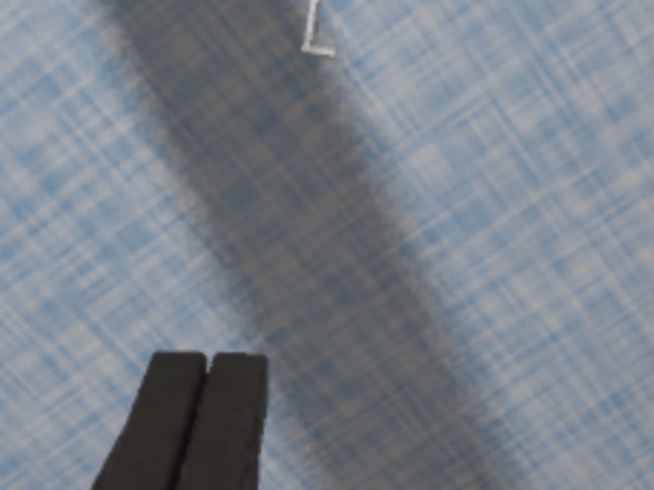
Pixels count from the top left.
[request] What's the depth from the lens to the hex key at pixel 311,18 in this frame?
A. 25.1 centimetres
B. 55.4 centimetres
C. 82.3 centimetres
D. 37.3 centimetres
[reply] D
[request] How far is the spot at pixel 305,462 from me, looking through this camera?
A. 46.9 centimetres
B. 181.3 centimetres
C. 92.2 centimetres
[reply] A
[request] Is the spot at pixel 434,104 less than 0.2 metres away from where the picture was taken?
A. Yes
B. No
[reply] B
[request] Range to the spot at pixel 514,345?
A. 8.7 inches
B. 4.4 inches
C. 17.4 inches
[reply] C
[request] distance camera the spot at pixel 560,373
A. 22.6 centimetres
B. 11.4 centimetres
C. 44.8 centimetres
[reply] C
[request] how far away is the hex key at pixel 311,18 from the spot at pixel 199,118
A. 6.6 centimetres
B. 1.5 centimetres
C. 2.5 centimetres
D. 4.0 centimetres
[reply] A
